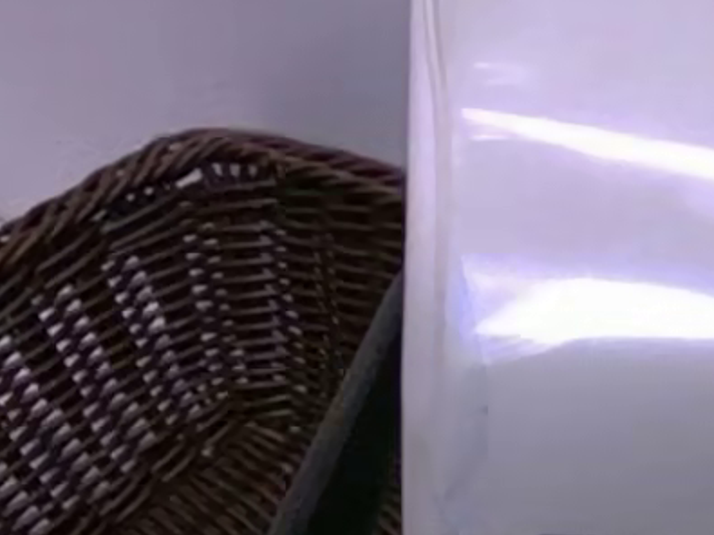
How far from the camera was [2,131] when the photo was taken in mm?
572

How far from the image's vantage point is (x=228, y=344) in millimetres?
444

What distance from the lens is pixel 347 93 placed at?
0.39 m

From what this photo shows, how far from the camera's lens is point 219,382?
1.467 feet

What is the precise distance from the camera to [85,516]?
41.3 cm

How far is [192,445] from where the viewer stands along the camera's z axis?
44.5cm
